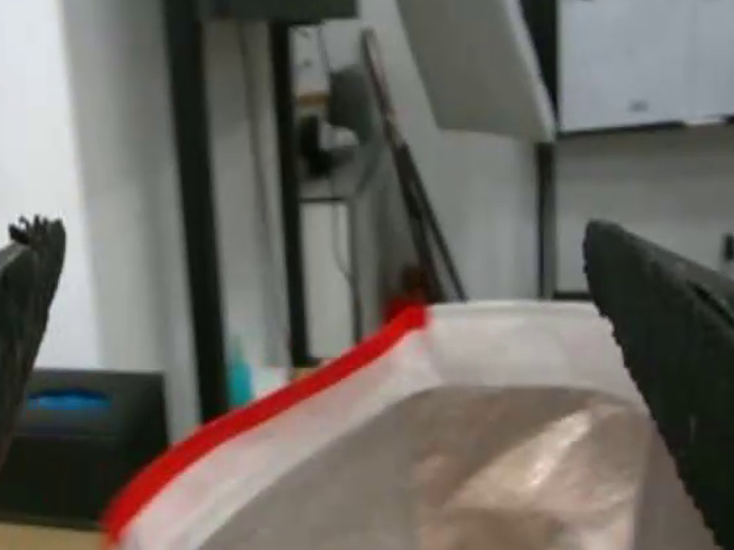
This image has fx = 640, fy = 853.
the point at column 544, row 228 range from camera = 2.05 meters
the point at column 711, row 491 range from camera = 0.10 meters
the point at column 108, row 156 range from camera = 0.78 meters
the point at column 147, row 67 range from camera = 0.86 meters
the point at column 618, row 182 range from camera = 2.78 meters
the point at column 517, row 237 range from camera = 2.90 meters
